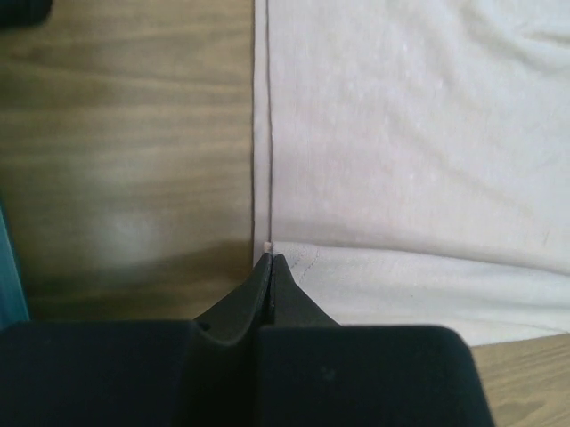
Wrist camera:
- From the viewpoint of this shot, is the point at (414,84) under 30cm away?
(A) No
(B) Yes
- (B)
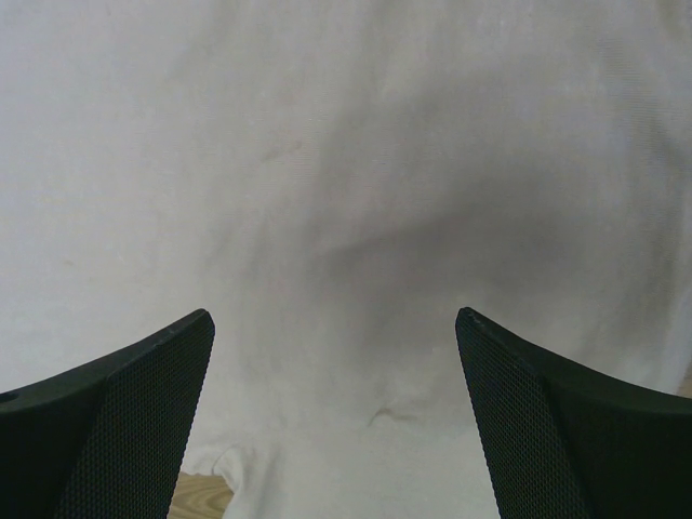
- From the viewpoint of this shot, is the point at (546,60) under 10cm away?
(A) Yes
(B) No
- (B)
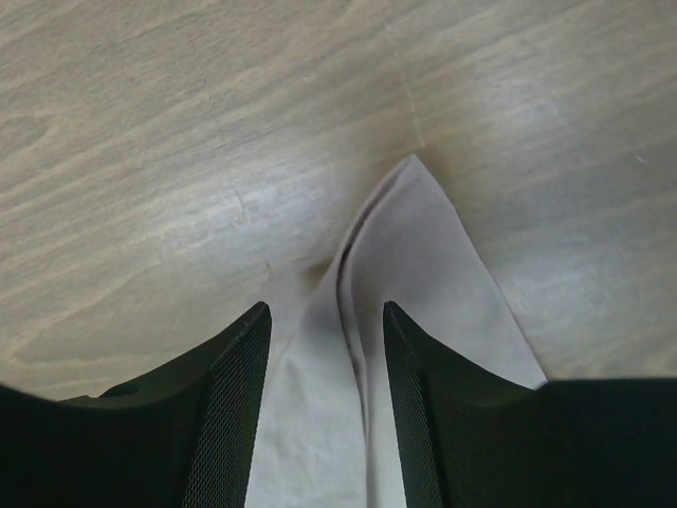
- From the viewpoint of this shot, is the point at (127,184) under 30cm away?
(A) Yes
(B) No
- (A)
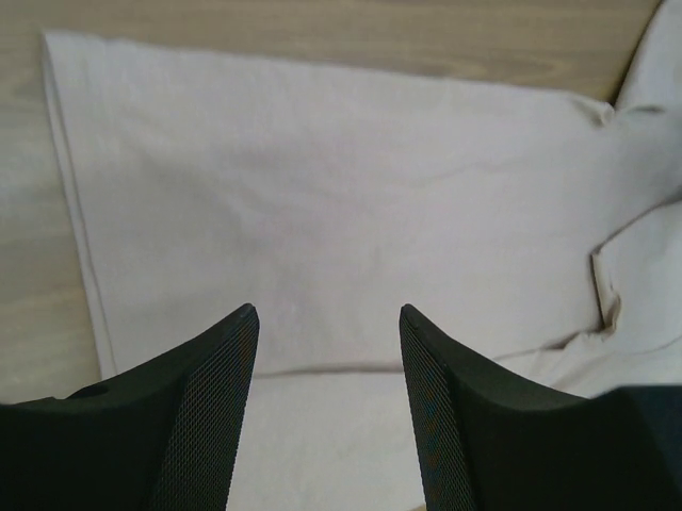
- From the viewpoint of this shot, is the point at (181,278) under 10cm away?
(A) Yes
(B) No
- (B)
